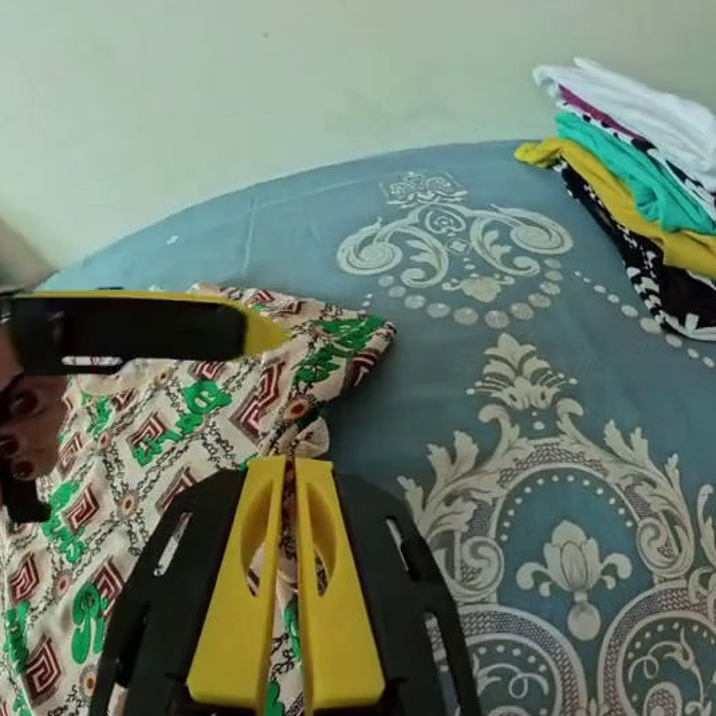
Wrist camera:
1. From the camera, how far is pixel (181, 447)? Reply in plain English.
Its depth is about 29.1 centimeters.
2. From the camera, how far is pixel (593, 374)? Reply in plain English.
Its depth is about 27.2 centimeters.
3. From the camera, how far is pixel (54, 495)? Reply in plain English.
Its depth is about 27.9 centimeters.
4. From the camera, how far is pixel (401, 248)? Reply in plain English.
Its depth is about 44.2 centimeters.
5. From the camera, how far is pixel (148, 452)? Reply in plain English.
Its depth is about 29.5 centimeters.
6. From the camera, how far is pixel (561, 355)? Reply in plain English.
Its depth is about 29.0 centimeters.
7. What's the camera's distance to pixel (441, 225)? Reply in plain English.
The depth is 46.6 centimeters.
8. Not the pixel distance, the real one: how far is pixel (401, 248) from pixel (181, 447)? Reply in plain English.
Estimated: 32.2 centimeters.
